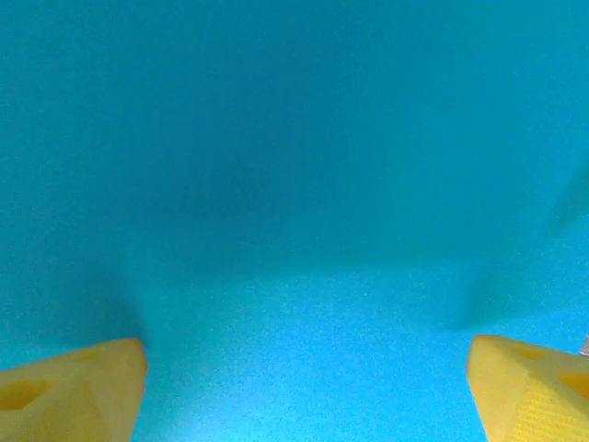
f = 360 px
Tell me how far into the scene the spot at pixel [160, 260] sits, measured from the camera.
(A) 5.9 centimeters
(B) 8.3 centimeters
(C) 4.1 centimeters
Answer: B
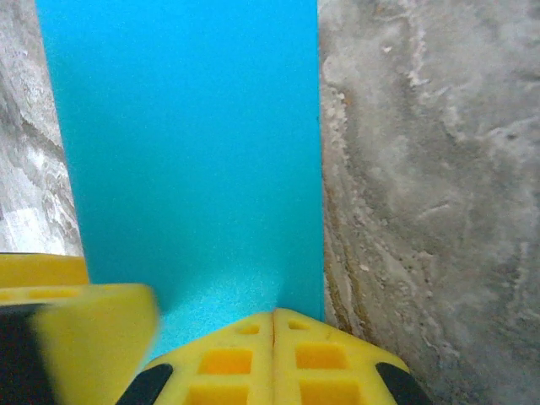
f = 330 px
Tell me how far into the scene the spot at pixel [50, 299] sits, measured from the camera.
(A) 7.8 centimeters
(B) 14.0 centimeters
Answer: A
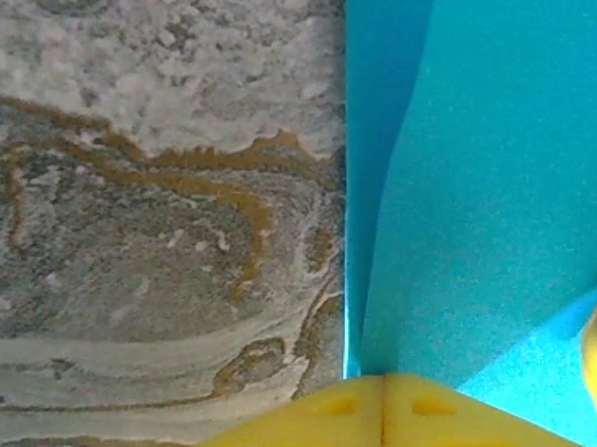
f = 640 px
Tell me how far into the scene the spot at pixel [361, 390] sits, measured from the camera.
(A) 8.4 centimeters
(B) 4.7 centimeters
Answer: A
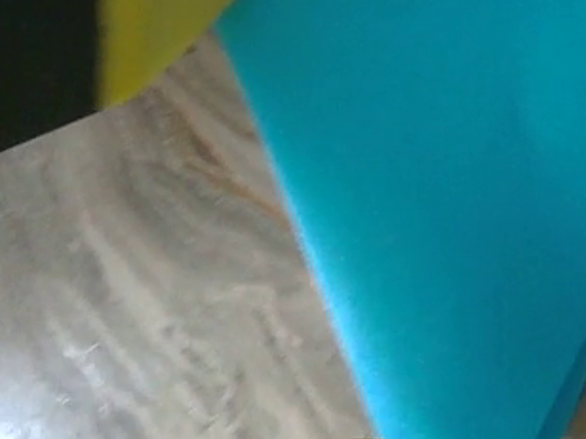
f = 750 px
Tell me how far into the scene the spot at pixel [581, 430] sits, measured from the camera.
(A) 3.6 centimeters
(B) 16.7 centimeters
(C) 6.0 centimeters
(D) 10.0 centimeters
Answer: D
